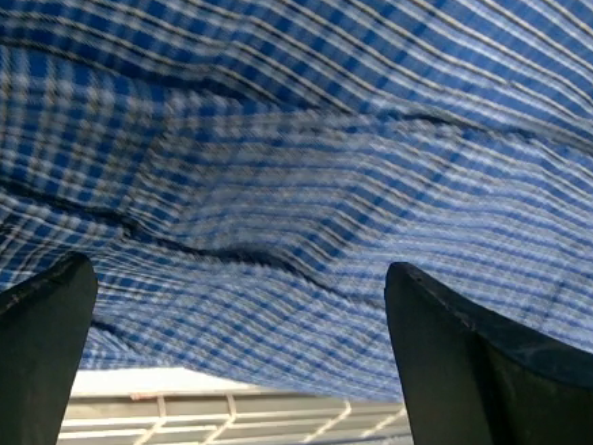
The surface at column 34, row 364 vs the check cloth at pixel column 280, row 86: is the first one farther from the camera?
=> no
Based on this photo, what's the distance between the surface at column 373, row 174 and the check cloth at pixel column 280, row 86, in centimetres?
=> 4.2 cm
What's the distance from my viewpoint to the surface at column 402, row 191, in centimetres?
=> 16.4 cm
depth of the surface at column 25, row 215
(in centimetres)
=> 12.8 cm
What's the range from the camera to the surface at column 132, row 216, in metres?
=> 0.142 m
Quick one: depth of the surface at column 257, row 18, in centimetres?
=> 11.5 cm
